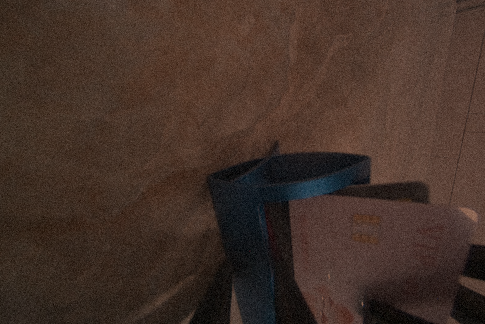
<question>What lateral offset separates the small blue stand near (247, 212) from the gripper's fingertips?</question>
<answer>left: 0.001 m</answer>
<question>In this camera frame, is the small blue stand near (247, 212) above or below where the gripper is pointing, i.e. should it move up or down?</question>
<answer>up</answer>
